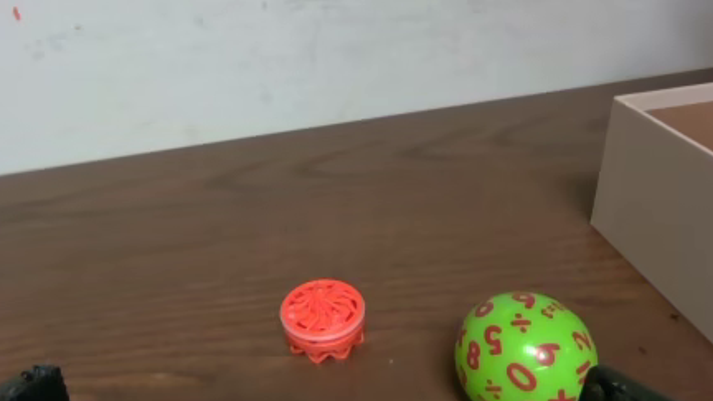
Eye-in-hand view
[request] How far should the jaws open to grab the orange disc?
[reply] 49 mm
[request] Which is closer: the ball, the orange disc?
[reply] The ball
